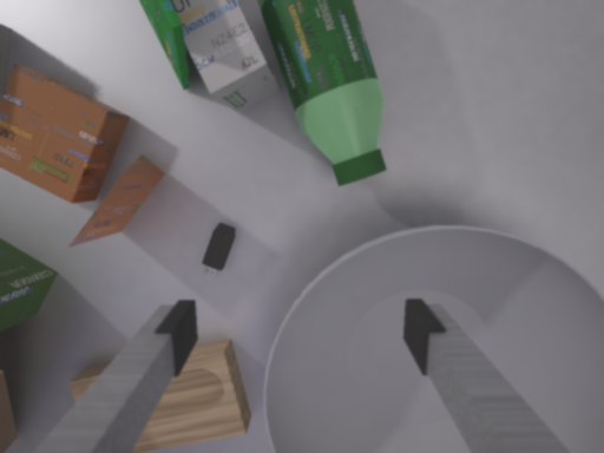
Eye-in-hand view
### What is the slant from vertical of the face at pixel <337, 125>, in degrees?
59 degrees.

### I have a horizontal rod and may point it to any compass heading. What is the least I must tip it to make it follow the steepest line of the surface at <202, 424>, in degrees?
0 degrees.

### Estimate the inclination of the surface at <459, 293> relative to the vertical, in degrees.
65 degrees.

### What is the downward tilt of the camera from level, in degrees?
81 degrees.

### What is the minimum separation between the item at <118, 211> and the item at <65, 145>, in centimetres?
0.6 cm.

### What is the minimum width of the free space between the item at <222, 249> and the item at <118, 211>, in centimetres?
5.0 cm.

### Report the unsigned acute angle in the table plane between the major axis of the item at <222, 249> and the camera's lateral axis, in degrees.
69 degrees.

